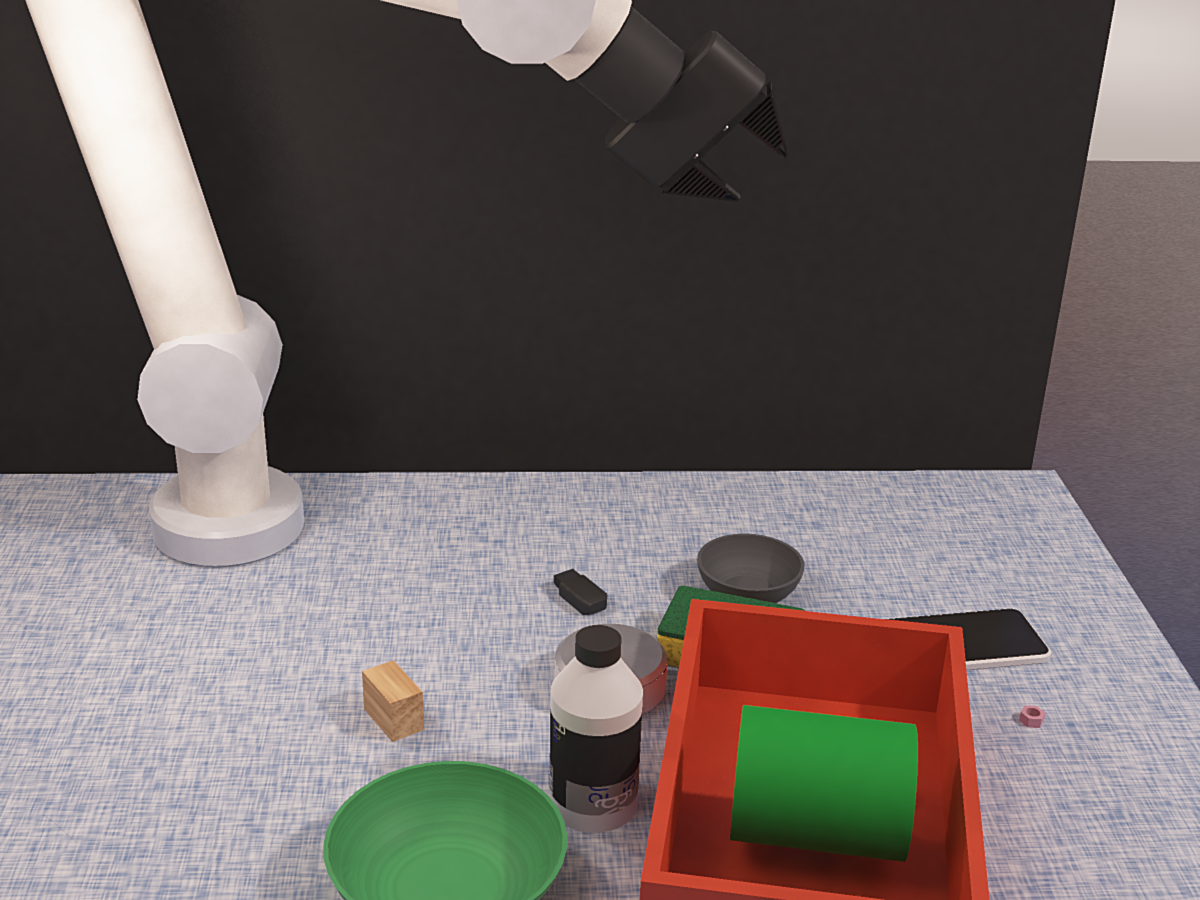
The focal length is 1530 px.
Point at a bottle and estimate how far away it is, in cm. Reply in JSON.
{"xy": [595, 734], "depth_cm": 99.1}
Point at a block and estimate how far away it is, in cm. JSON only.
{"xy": [393, 700], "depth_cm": 109.4}
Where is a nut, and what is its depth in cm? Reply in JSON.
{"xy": [1032, 716], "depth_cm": 114.0}
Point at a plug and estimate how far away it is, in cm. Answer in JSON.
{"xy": [580, 592], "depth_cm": 126.0}
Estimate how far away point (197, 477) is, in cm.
129.7
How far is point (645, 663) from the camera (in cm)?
114.2
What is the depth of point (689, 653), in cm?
108.6
